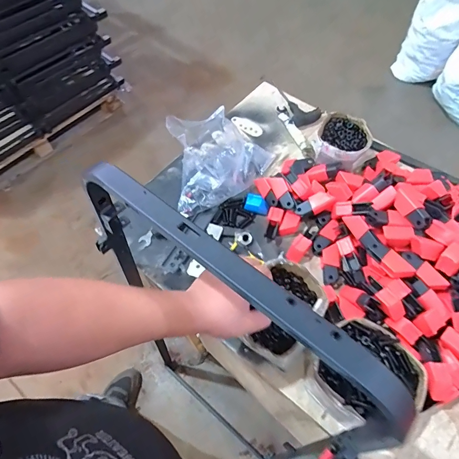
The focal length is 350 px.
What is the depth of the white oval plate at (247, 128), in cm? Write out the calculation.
Opposite edges: (232, 117), (261, 134)
Actual size ≈ 9.0 cm
Size in pixels = √((261 - 232)² + (134 - 117)²) = 34 px
Depth = focal length · actual size / size in pixels = 350 · 9.0 / 34 = 92.6 cm
